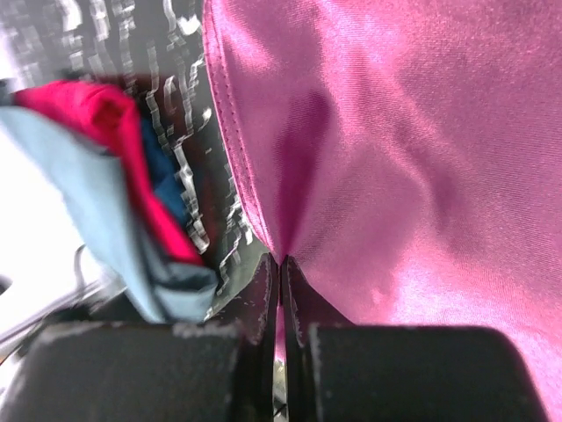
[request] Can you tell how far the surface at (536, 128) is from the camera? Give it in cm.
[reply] 9 cm
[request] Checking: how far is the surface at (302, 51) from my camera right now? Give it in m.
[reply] 0.12 m
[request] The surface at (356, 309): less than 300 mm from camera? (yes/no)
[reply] Yes
